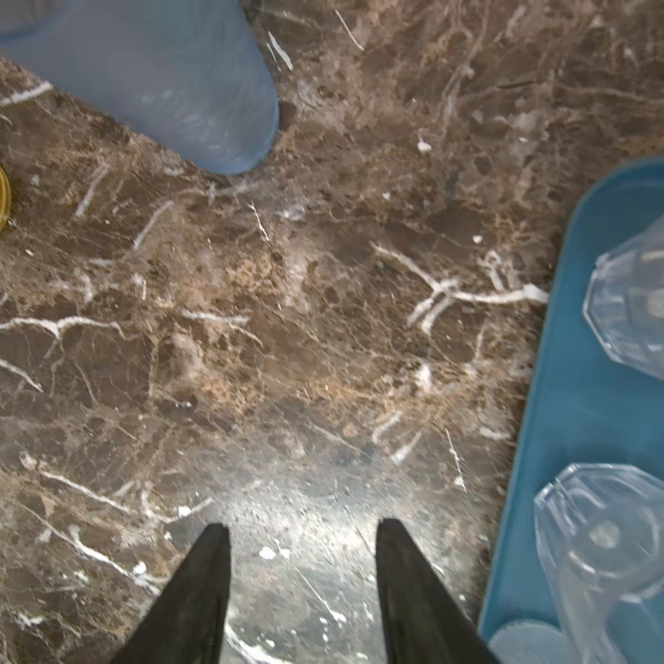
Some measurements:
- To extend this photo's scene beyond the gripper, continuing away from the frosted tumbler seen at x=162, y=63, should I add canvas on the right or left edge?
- Right
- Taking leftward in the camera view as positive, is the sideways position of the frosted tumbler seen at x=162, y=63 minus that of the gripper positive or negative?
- Positive
